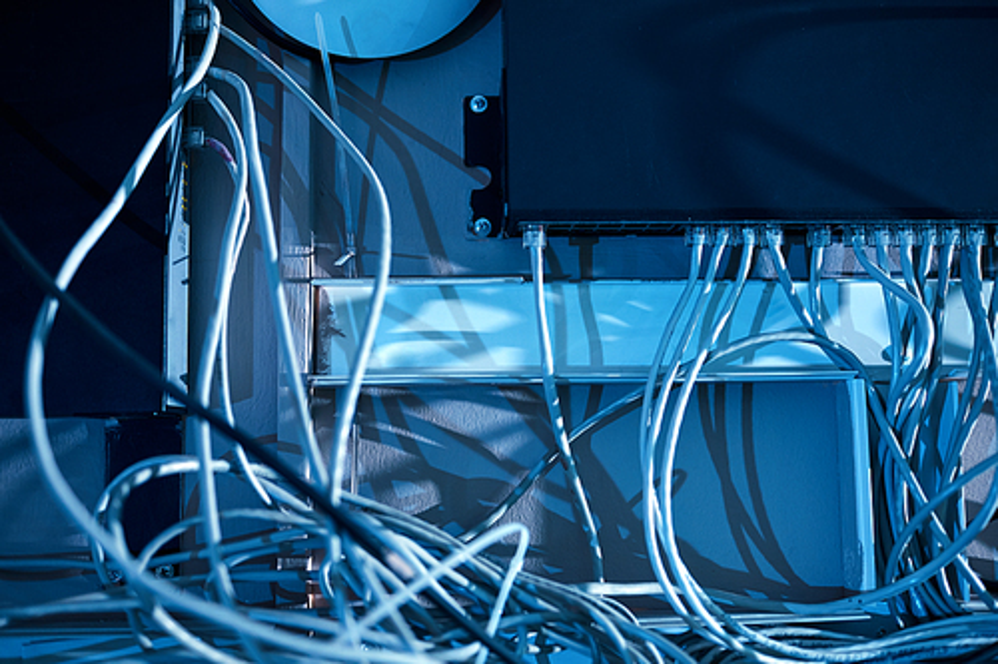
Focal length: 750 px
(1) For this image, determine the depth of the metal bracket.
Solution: approximately 49.8 cm
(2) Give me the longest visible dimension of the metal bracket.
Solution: approximately 9.3 cm
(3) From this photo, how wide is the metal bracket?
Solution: approximately 2.5 cm
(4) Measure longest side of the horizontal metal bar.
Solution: approximately 44.1 cm
